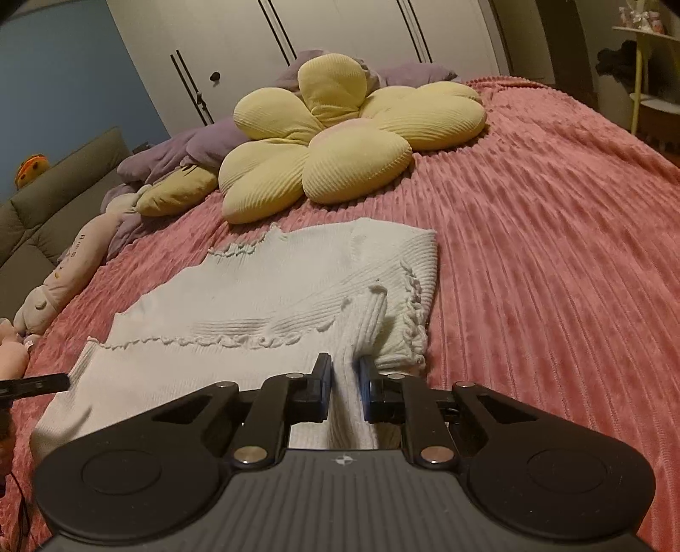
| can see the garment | Y |
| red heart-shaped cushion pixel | not in view |
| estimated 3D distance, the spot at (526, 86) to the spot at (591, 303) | 0.762 m |
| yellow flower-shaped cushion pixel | (340, 145) |
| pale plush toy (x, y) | (72, 271) |
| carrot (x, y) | not in this picture |
